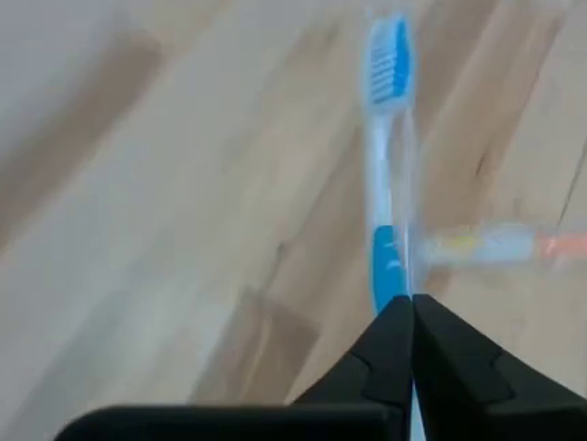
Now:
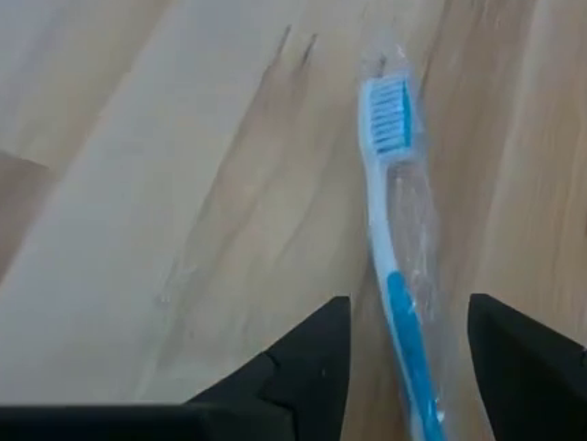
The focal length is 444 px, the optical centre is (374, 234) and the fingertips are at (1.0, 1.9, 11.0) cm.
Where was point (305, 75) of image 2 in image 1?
[331, 38]
